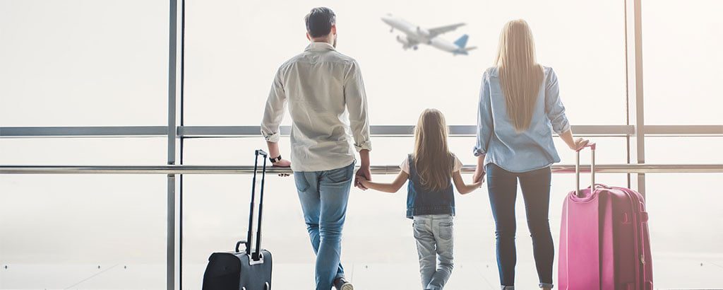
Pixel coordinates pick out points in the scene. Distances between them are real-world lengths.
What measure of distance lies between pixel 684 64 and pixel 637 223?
5.51 ft

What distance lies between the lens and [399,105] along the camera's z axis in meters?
3.39

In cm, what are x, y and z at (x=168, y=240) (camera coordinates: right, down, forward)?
(-112, 56, 296)

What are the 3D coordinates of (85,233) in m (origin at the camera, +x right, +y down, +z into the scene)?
(-1.83, 0.58, 3.40)

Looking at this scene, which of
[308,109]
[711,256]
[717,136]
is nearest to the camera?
[308,109]

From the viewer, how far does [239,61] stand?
133 inches

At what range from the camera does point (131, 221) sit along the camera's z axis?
332 cm

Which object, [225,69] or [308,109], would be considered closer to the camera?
[308,109]

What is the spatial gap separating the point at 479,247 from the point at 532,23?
5.17 ft

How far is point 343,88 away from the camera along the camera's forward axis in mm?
2238

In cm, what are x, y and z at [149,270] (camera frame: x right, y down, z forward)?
(-137, 81, 329)

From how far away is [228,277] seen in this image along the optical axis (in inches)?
79.6

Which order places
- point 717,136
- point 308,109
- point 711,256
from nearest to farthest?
point 308,109
point 717,136
point 711,256

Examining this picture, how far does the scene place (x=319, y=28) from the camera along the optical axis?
226cm

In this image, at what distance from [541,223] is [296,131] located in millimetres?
1156

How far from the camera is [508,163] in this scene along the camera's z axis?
7.27 feet

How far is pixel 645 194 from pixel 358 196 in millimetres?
1710

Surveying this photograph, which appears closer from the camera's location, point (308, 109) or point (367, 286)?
point (308, 109)

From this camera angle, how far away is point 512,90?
2.23 meters

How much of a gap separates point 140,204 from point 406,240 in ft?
5.81

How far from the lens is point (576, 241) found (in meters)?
2.34

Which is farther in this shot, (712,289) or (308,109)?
(712,289)

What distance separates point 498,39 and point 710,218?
7.38ft
